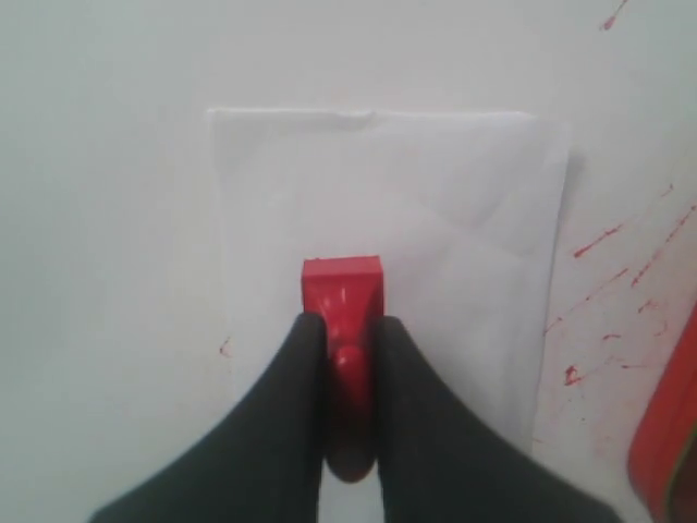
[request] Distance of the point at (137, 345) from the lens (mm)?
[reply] 170 millimetres.
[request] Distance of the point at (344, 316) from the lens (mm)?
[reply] 119 millimetres.
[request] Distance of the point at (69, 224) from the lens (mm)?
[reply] 163 millimetres.
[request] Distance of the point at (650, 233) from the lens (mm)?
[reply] 178 millimetres.
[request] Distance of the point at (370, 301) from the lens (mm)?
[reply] 122 millimetres.
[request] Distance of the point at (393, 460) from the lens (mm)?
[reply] 88 millimetres.
